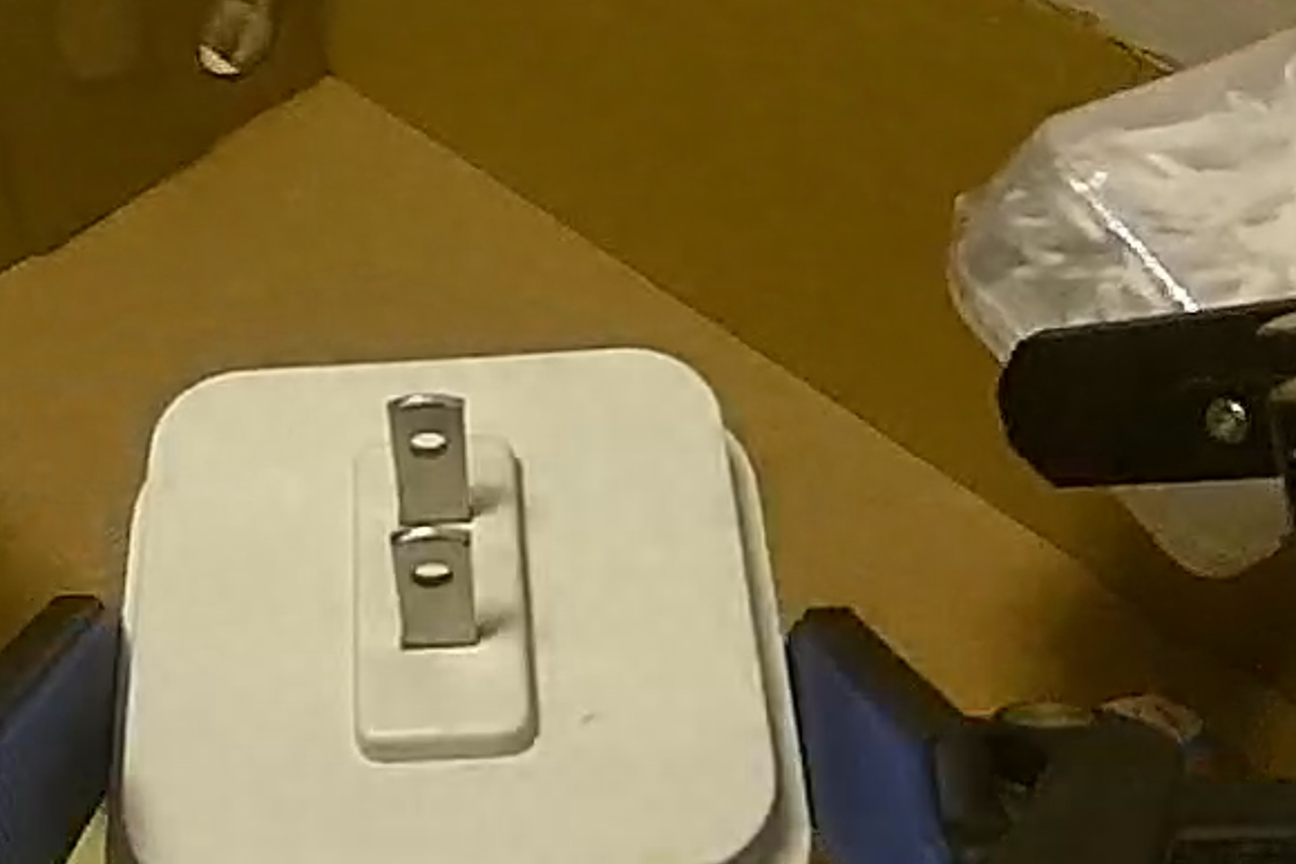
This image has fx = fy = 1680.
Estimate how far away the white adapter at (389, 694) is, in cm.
13.7
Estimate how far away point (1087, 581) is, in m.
0.348
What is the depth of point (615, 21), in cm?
38.1
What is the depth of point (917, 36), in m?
0.313
